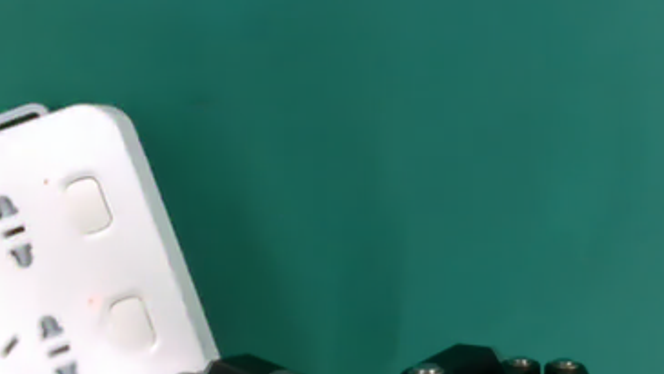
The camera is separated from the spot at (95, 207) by 27.5 cm.
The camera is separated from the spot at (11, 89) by 30.1 cm.
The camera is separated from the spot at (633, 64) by 29.9 cm.
